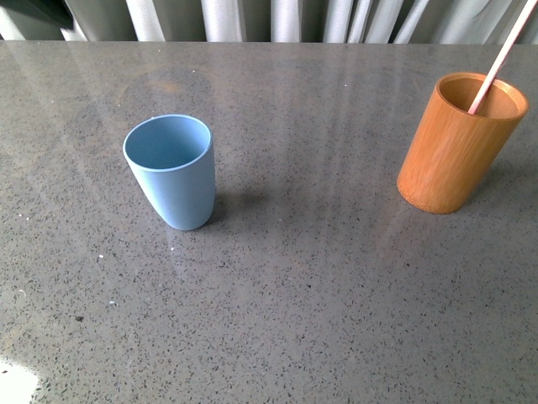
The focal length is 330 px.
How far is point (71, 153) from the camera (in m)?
0.442
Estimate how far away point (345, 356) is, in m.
0.284
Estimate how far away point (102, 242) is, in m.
0.354
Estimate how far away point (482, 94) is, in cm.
34.0
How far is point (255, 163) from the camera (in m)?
0.432
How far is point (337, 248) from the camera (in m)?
0.353
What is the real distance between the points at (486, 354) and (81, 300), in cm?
37.4
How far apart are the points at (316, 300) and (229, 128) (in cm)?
28.1
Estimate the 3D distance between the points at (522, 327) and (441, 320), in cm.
7.3
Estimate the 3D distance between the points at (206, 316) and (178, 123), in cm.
18.9
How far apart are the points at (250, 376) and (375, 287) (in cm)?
14.6
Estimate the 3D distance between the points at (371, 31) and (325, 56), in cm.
12.8
